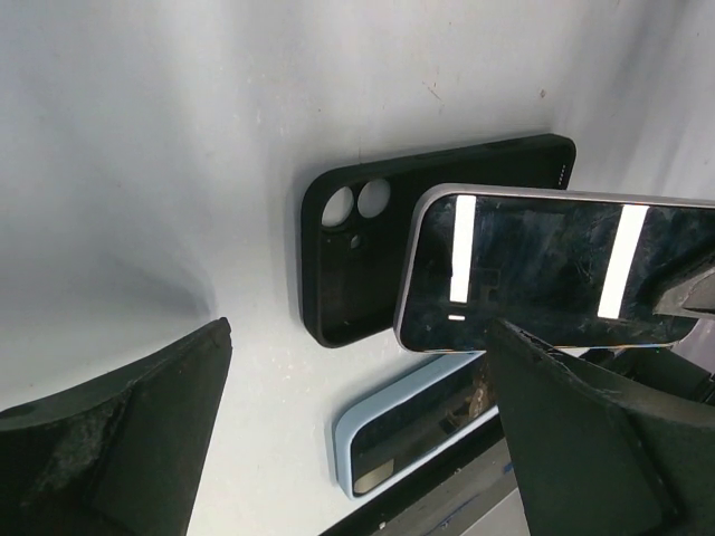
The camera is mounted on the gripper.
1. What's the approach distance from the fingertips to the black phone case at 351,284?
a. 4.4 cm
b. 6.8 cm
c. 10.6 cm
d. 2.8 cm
d. 2.8 cm
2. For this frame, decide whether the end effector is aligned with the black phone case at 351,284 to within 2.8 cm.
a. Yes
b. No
a. Yes
